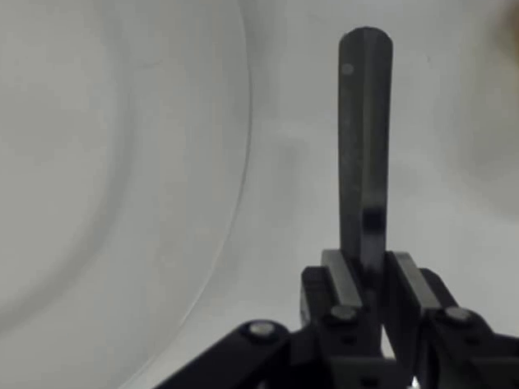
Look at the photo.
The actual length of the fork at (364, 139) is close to sixty-nine millimetres.
